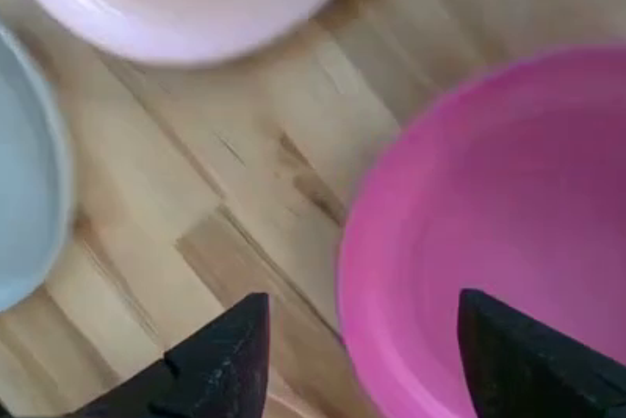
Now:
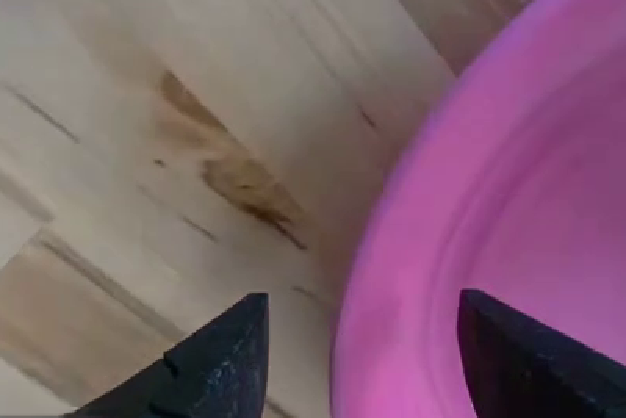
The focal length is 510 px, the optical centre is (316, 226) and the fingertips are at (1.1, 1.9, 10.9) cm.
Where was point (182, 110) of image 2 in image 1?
[288, 151]
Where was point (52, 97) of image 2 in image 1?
[234, 141]
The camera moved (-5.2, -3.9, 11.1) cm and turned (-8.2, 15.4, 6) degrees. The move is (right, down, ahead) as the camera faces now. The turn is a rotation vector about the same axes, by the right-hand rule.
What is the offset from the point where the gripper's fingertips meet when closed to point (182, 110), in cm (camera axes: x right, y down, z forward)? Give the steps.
In image 1: (288, 151)
Lens distortion: small
With the camera's turn undone = (288, 151) rotated by (8.2, -15.4, -6) degrees = (129, 79)
Disparity in x = 129 - 182 = -53 px
Pixels from centre = 129 - 316 = -187 px
Depth = (focal length × move right - pixels from centre × move ahead) / disparity = (510 × (-5.2) - (-187) × 11.1) / (-53) = (-2652 - (-2075.7)) / (-53) = -576.3 / (-53) = 10.9 cm
Right of the camera = (x - centre x) × depth / focal length = (182 - 316) × 10.9 / 510 = -2.9 cm
Down from the camera = (y - centre y) × depth / focal length = (110 - 226) × 10.9 / 510 = -2.5 cm
Offset = (right, down, depth) - fingertips = (-2.9, -2.5, 10.9) - (1.1, 1.9, 10.9) = (-4.0, -4.4, 0.0) cm
Is that point where the fingertips would close? no
